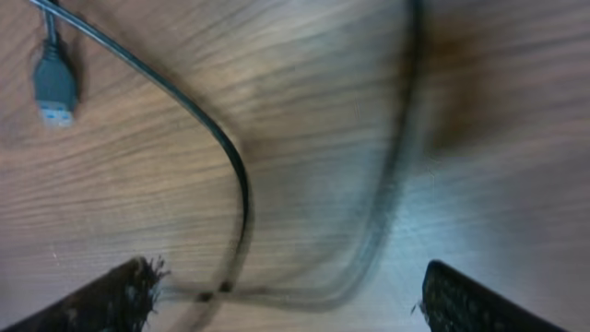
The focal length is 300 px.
From the lens, the plug is about 0.14 meters away.
Taking its longest dimension, the plug measures about 0.05 meters.
